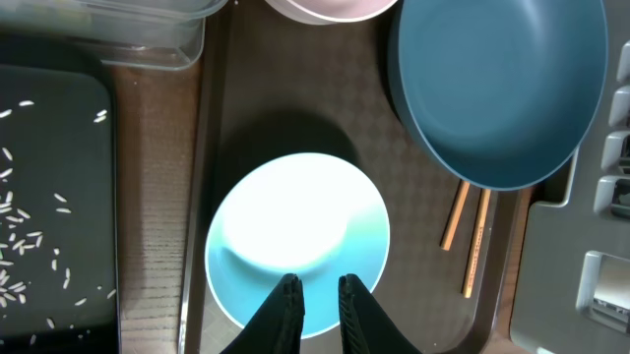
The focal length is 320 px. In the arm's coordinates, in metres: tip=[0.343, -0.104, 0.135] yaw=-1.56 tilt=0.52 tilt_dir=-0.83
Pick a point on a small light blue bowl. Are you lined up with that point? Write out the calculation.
Small light blue bowl: at (302, 178)
Going straight down, the gripper lands at: (239, 204)
Gap right in the picture ≈ 0.043 m
Gap up in the picture ≈ 0.018 m
Picture right, in the arm's axes = (cos(yaw), sin(yaw)) = (cos(-1.56), sin(-1.56)) = (0.011, -1.000)
Picture up, in the arm's axes = (-sin(yaw), cos(yaw)) = (1.000, 0.011)
Move = gap right × picture right + gap up × picture up = 0.043 × (0.011, -1.000) + 0.018 × (1.000, 0.011) = (0.018, -0.043) m
Target = tip + move = (0.343, -0.104) + (0.018, -0.043) = (0.361, -0.147) m
Length of the move = √(0.018² + (-0.043)²) = 0.047 m
Lined up (within 0.02 m)? 0.047 ≥ 0.02, so no
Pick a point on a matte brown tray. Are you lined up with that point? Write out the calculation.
Matte brown tray: at (293, 93)
Going straight down, the gripper lands at: (239, 204)
Gap right in the picture ≈ 0.041 m
Gap up in the picture ≈ 0.078 m
Picture right, in the arm's axes = (cos(yaw), sin(yaw)) = (cos(-1.56), sin(-1.56)) = (0.011, -1.000)
Picture up, in the arm's axes = (-sin(yaw), cos(yaw)) = (1.000, 0.011)
Move = gap right × picture right + gap up × picture up = 0.041 × (0.011, -1.000) + 0.078 × (1.000, 0.011) = (0.078, -0.040) m
Target = tip + move = (0.343, -0.104) + (0.078, -0.040) = (0.421, -0.144) m
Length of the move = √(0.078² + (-0.040)²) = 0.088 m
Lined up (within 0.02 m)? 0.088 ≥ 0.02, so no
